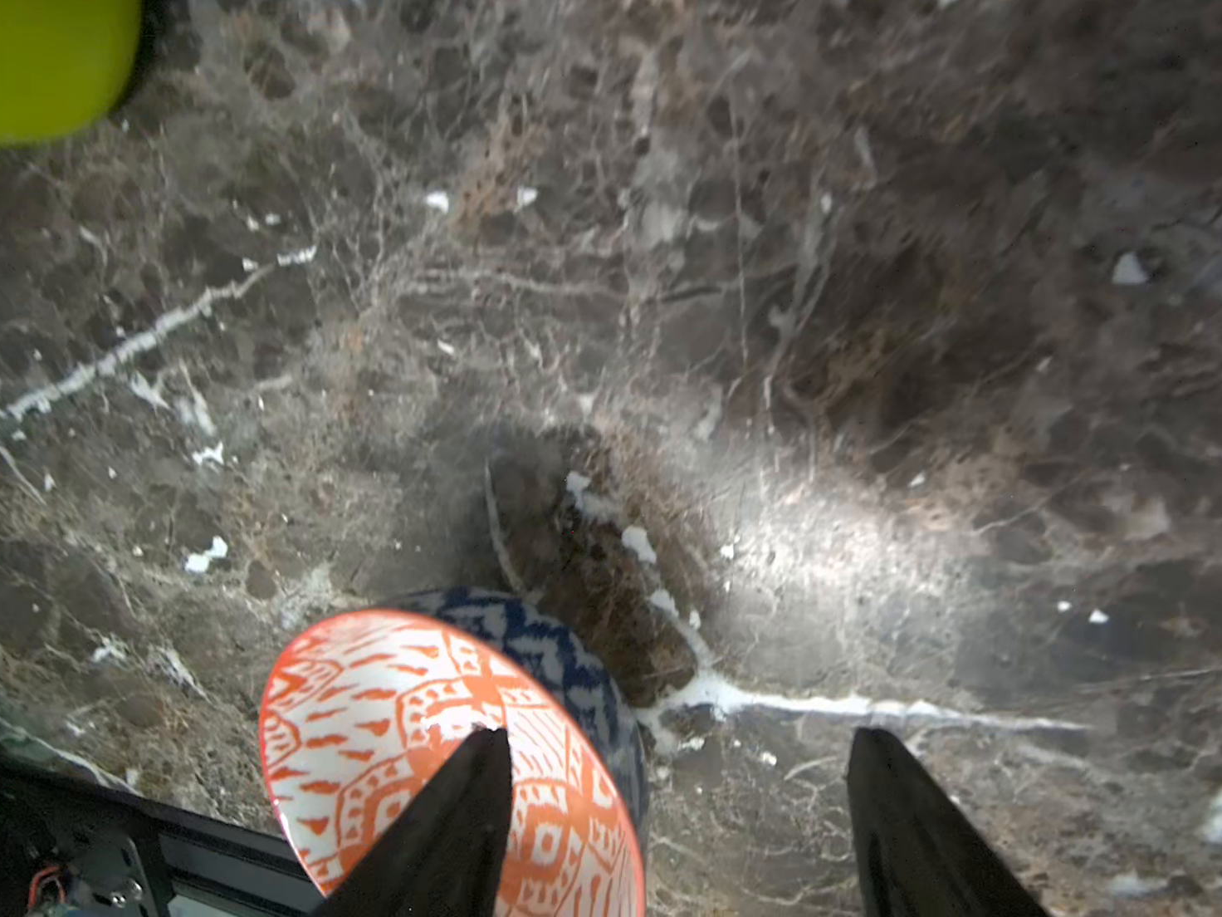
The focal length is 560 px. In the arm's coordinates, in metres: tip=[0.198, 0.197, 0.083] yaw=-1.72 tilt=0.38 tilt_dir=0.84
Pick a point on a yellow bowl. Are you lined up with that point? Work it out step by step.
Yellow bowl: at (51, 26)
Going straight down, the gripper lands at: (756, 553)
Gap right in the image ≈ -0.182 m
Gap up in the image ≈ 0.131 m
Image right, in the arm's axes = (cos(yaw), sin(yaw)) = (cos(-1.72), sin(-1.72)) = (-0.149, -0.989)
Image up, in the arm's axes = (-sin(yaw), cos(yaw)) = (0.989, -0.149)
Move = gap right × image right + gap up × image up = -0.182 × (-0.149, -0.989) + 0.131 × (0.989, -0.149) = (0.157, 0.160) m
Target = tip + move = (0.198, 0.197) + (0.157, 0.160) = (0.355, 0.357) m
Length of the move = √(0.157² + 0.160²) = 0.224 m
Lined up (within 0.02 m)? 0.224 ≥ 0.02, so no
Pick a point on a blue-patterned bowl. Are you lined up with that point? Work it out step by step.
Blue-patterned bowl: at (494, 617)
Going straight down, the gripper lands at: (756, 553)
Gap right in the image ≈ -0.056 m
Gap up in the image ≈ -0.003 m
Image right, in the arm's axes = (cos(yaw), sin(yaw)) = (cos(-1.72), sin(-1.72)) = (-0.149, -0.989)
Image up, in the arm's axes = (-sin(yaw), cos(yaw)) = (0.989, -0.149)
Move = gap right × image right + gap up × image up = -0.056 × (-0.149, -0.989) + (-0.003) × (0.989, -0.149) = (0.005, 0.056) m
Target = tip + move = (0.198, 0.197) + (0.005, 0.056) = (0.203, 0.253) m
Length of the move = √(0.005² + 0.056²) = 0.056 m
Lined up (within 0.02 m)? 0.056 ≥ 0.02, so no
